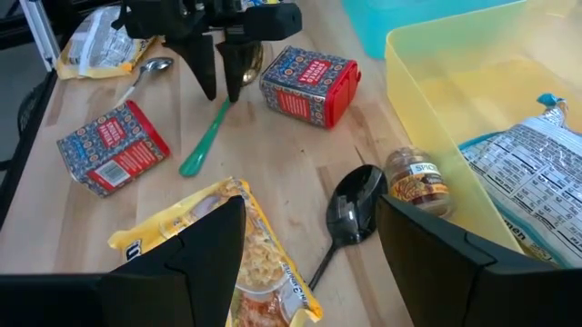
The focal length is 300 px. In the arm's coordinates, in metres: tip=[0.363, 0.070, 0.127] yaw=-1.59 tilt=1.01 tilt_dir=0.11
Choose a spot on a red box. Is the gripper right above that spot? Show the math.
Red box: pixel (309, 77)
Spot straight below the gripper: (339, 294)
Gap right in the image ≈ -0.009 m
Gap up in the image ≈ 0.190 m
Image right, in the arm's axes = (cos(yaw), sin(yaw)) = (cos(-1.59), sin(-1.59)) = (-0.019, -1.000)
Image up, in the arm's axes = (-sin(yaw), cos(yaw)) = (1.000, -0.019)
Move = gap right × image right + gap up × image up = -0.009 × (-0.019, -1.000) + 0.190 × (1.000, -0.019) = (0.190, 0.005) m
Target = tip + move = (0.363, 0.070) + (0.190, 0.005) = (0.553, 0.075) m
Length of the move = √(0.190² + 0.005²) = 0.190 m
Lined up (within 0.02 m)? 0.190 ≥ 0.02, so no
